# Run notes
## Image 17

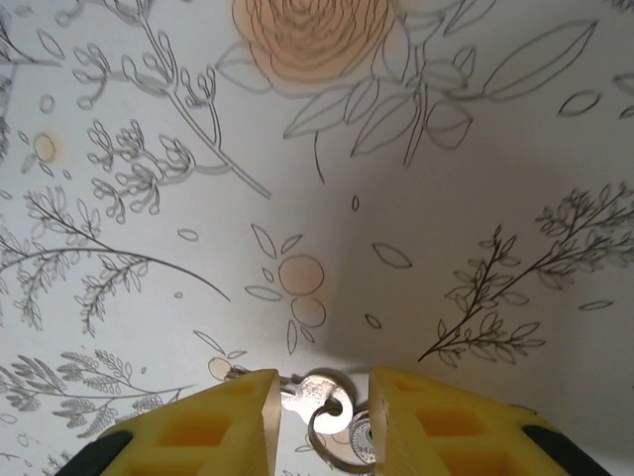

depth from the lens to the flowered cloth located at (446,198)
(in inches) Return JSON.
{"value_in": 3.3}
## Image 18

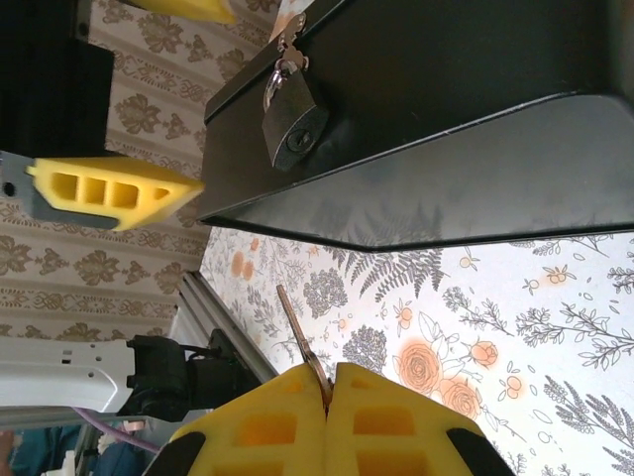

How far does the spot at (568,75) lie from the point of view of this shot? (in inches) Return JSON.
{"value_in": 3.4}
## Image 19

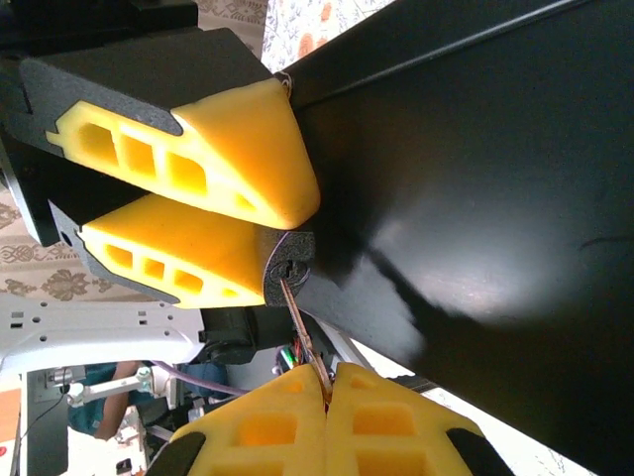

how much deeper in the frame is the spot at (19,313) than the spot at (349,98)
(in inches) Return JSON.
{"value_in": 9.5}
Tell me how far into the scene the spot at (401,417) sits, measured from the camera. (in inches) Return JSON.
{"value_in": 2.8}
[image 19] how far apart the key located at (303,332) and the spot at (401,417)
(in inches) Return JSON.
{"value_in": 1.3}
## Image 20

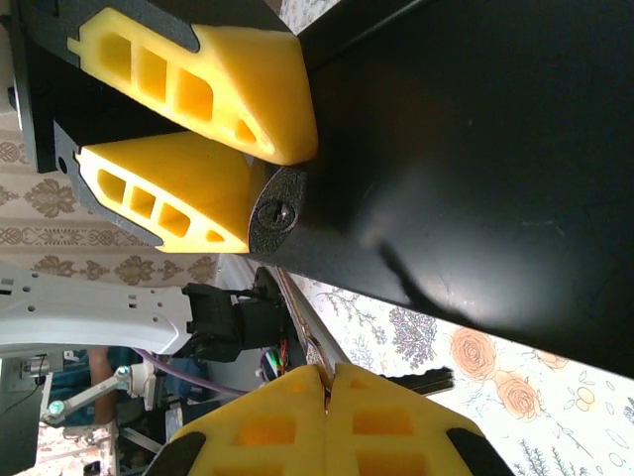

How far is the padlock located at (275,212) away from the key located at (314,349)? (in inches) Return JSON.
{"value_in": 1.5}
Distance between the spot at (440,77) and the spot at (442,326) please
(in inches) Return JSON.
{"value_in": 10.2}
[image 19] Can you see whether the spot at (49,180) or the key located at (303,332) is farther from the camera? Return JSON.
{"value": "spot at (49,180)"}
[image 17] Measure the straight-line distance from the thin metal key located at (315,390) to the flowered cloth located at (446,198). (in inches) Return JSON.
{"value_in": 2.4}
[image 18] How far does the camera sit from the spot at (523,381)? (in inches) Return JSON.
{"value_in": 9.5}
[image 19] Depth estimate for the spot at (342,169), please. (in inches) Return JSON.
{"value_in": 3.9}
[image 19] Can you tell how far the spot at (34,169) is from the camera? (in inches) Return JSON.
{"value_in": 4.6}
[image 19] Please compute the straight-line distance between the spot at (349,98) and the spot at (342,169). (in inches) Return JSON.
{"value_in": 0.7}
